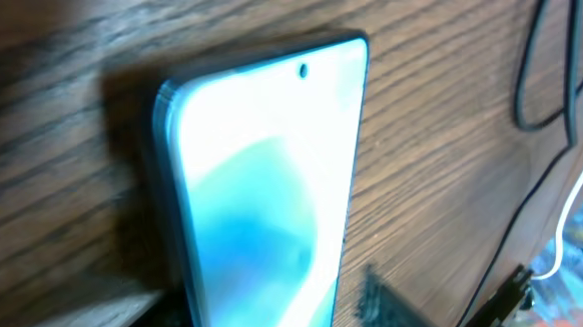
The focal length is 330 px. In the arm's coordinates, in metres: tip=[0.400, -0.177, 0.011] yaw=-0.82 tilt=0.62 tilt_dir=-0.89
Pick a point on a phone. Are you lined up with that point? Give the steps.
Phone: pixel (252, 121)
Going straight down, the gripper lands at: (261, 289)
Gap right in the picture ~ -0.003 m
Gap up in the picture ~ 0.053 m
Picture right, in the arm's axes = (cos(yaw), sin(yaw)) = (cos(-0.82), sin(-0.82)) = (0.682, -0.731)
Picture up, in the arm's axes = (-sin(yaw), cos(yaw)) = (0.731, 0.682)
Move = gap right * picture right + gap up * picture up = -0.003 * (0.682, -0.731) + 0.053 * (0.731, 0.682) = (0.037, 0.038) m
Target = tip + move = (0.400, -0.177) + (0.037, 0.038) = (0.437, -0.139) m
Distance to move = sqrt(0.037**2 + 0.038**2) = 0.053 m
Lined up (within 0.02 m)? 0.053 >= 0.02, so no
